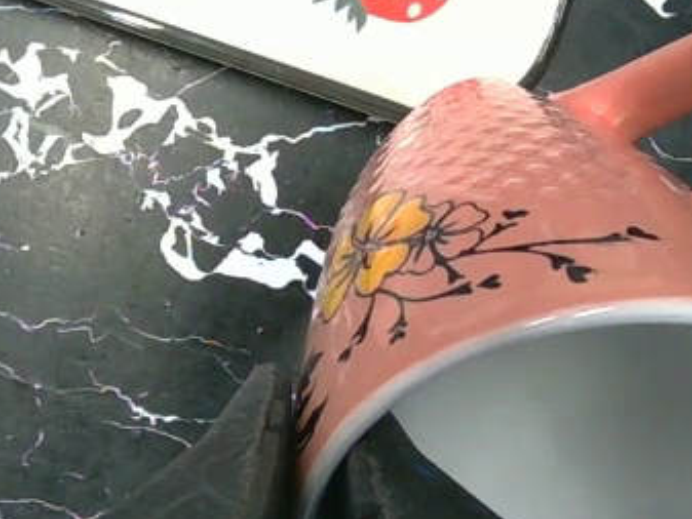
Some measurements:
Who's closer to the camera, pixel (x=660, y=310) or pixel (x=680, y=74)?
Pixel (x=660, y=310) is nearer.
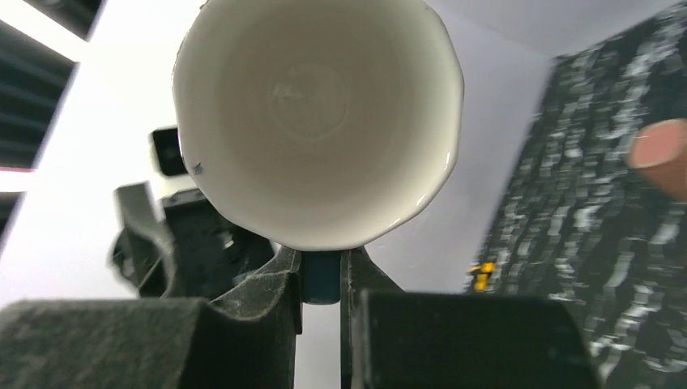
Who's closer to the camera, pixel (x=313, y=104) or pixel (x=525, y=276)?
Pixel (x=313, y=104) is nearer.
